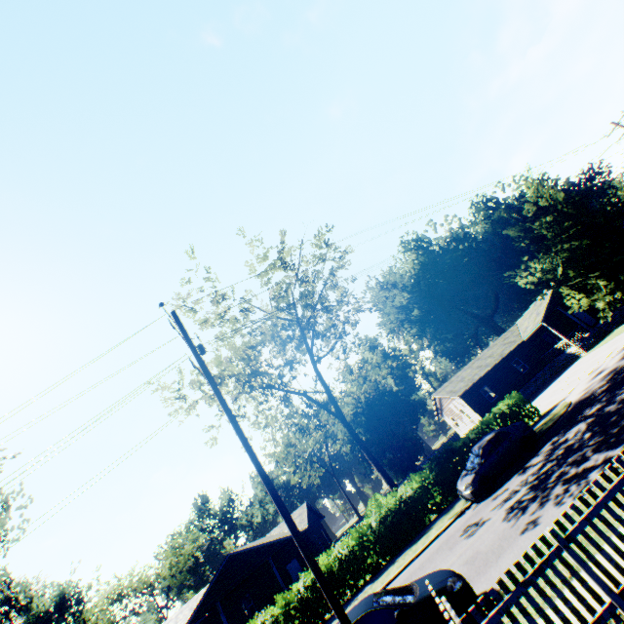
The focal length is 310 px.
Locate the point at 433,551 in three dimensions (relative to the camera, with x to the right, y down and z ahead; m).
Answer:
(5.31, 10.46, 13.64)

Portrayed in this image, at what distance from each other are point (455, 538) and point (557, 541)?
998 centimetres

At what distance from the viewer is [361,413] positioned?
57344 mm

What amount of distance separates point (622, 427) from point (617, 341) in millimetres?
17741

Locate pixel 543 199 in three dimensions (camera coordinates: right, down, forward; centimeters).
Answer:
(699, -340, 942)

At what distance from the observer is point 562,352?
3173cm

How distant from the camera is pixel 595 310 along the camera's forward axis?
1422 inches

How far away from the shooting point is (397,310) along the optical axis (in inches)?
2507

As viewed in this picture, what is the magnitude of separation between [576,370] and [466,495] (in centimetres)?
1772

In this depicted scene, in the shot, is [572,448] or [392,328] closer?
[572,448]

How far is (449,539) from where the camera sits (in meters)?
13.3

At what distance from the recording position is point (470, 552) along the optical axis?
10.6 metres

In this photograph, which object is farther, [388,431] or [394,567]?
[388,431]

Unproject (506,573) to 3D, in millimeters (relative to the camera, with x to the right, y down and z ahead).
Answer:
(3051, 4107, 4895)

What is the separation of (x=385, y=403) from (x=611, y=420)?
50.2 m

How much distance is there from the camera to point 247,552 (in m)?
26.1

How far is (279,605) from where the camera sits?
57.2 feet

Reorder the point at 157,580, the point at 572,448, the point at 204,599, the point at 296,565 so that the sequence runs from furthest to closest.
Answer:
the point at 157,580, the point at 296,565, the point at 204,599, the point at 572,448

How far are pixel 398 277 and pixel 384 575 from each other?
60716 millimetres

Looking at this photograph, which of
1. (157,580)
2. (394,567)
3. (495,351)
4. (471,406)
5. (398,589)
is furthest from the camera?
(157,580)

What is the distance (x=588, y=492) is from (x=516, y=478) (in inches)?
407

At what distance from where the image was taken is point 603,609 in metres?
4.51

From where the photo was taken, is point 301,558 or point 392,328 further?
point 392,328
